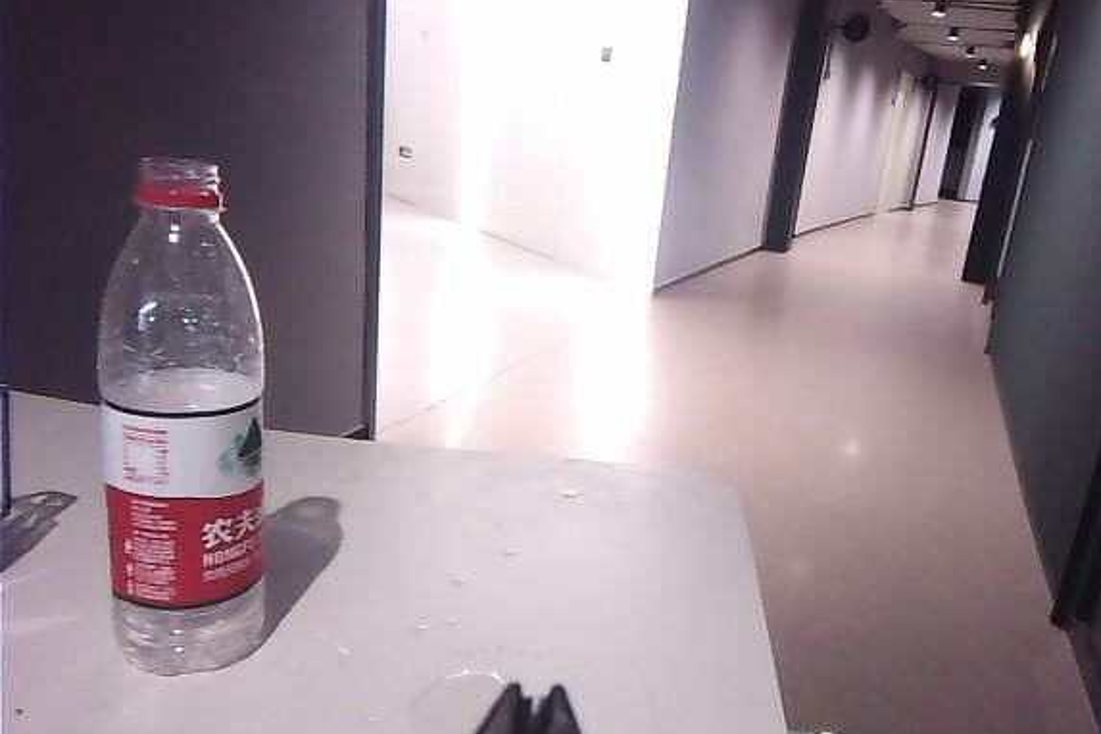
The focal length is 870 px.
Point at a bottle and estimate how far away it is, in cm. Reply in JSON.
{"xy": [181, 344], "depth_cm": 36.1}
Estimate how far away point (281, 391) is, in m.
2.44
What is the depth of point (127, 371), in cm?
36.0
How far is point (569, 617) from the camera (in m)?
0.49
